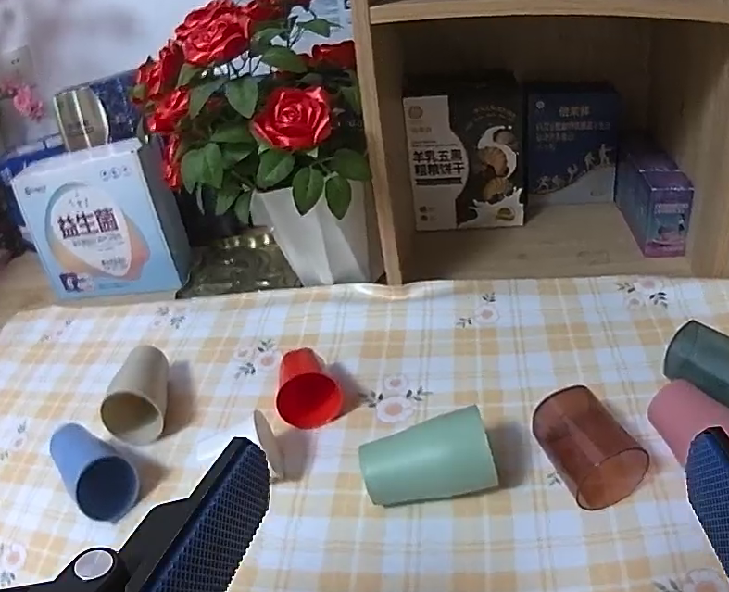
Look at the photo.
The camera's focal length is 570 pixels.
Input: Tell me how far into the scene point [643, 403] sits, measured from the camera. Answer in cm. Leave out the unit.
Output: 50.8
Input: How far does point [206, 530] lie from the point of view of this shot (cm)? Leave out the unit.
Output: 9.0
Input: From where this photo was taken, how far away is point [473, 162] (cm)? Leave out the unit.
Output: 82.8
